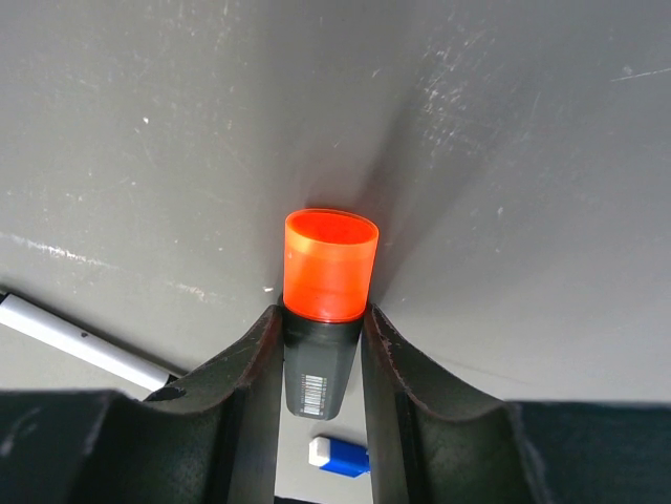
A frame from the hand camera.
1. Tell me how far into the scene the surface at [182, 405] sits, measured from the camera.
~63 mm.
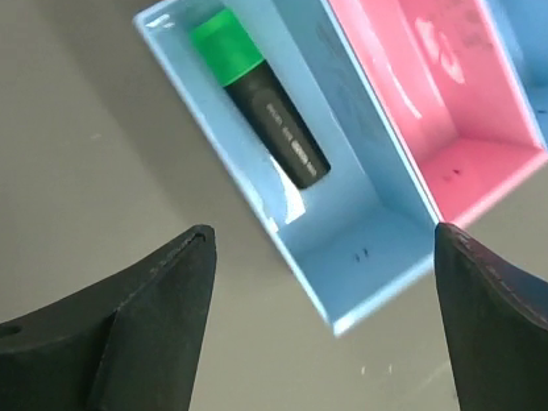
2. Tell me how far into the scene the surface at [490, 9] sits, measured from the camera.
~323 mm.
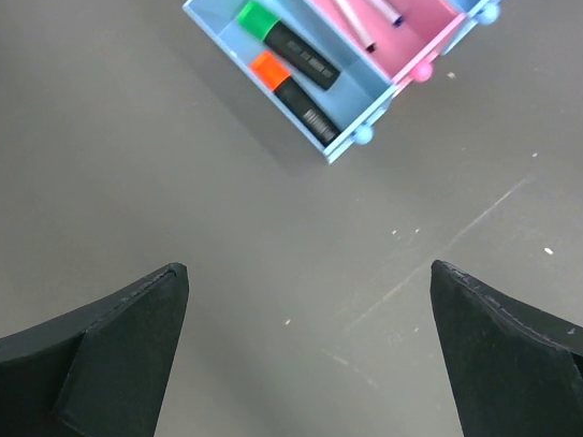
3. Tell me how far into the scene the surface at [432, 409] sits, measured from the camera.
~384 mm.
